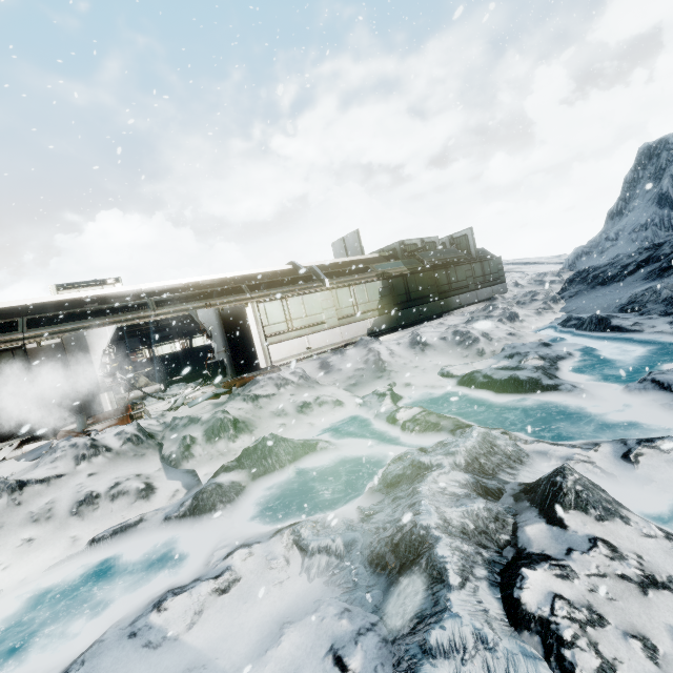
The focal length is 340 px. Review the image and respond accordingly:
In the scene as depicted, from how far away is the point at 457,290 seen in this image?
67.2 feet

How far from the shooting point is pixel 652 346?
30.9ft

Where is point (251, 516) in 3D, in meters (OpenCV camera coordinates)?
(-1.36, 2.90, 5.41)

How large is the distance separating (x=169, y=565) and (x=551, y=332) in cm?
1510

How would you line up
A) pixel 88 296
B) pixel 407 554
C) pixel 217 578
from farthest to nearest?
pixel 88 296 > pixel 217 578 > pixel 407 554

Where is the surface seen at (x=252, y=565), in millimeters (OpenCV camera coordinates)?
(-986, 2699, 3971)

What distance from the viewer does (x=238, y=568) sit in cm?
394

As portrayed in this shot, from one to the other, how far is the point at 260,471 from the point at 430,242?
19791 millimetres

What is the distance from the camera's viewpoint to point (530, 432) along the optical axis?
6238mm

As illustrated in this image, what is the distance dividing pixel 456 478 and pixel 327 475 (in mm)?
2847

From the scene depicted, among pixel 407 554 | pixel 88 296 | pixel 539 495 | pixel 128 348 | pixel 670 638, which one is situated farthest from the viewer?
pixel 128 348

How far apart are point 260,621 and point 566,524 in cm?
308

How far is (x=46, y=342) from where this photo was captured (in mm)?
10109

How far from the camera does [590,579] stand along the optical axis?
258 centimetres

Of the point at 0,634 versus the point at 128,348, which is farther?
the point at 128,348

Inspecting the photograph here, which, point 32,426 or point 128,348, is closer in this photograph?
point 32,426

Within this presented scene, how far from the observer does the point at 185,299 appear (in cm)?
1702

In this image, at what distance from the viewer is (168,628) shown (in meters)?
3.38

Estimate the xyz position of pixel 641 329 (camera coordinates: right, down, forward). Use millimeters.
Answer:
(9326, -209, 10273)

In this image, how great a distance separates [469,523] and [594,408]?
4560 millimetres

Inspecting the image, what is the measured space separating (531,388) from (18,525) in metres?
10.0

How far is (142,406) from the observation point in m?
10.5
